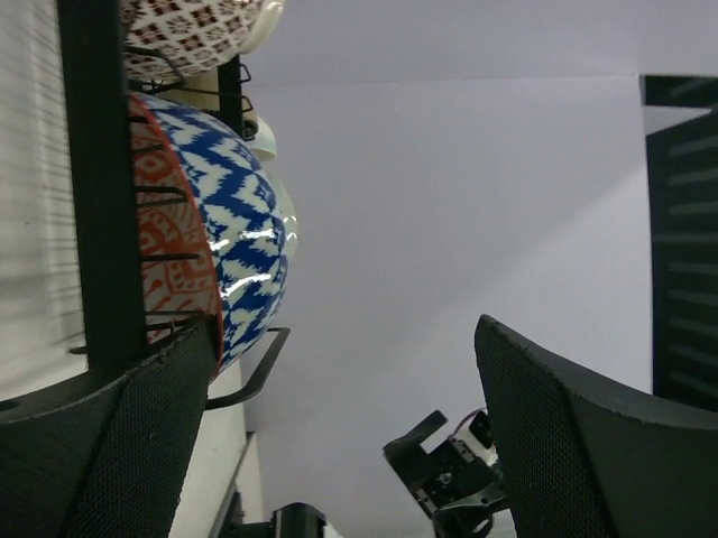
Estimate depth: the point at column 439, row 72. I need it in mm. Answer: 895 millimetres
Is the point at column 600, row 499 in excess of 30 millimetres from the lens? Answer yes or no. Answer: yes
Which is further off, the point at column 590, row 488 or the point at column 591, row 112? Answer: the point at column 591, row 112
does the camera sit more than 1000 millimetres from the point at column 691, row 95
Answer yes or no. Answer: yes
At what distance from the camera does the point at column 217, row 498 appear? I need it in mm. Answer: 673 millimetres
Give the depth of the point at column 281, row 276 relative to the camera. I need it in mm. Answer: 167 millimetres
